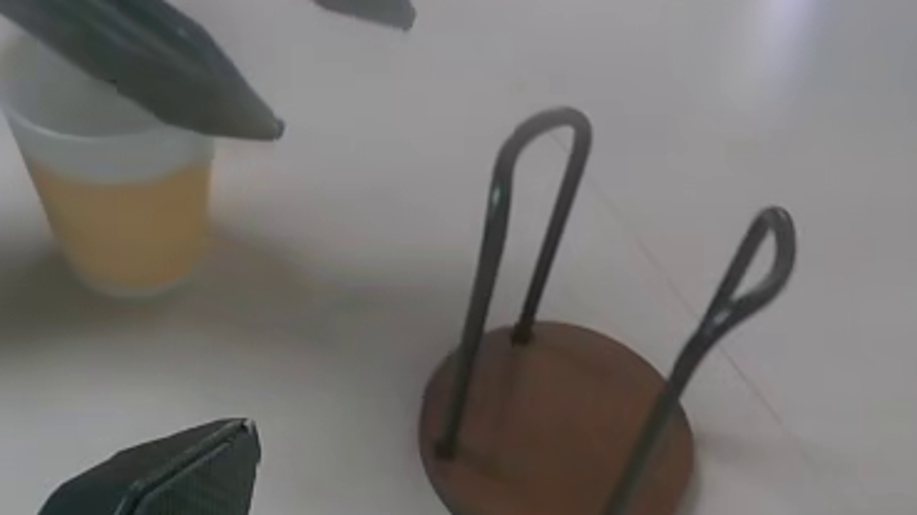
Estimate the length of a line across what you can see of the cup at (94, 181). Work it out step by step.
Physical size ≈ 8.1 cm
Edge pixels: (13, 135), (208, 245)
Size in pixels = √((208 - 13)² + (245 - 135)²) = 224 px
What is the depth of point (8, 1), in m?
0.230
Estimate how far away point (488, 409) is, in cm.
36.5
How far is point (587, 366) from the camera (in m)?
0.386
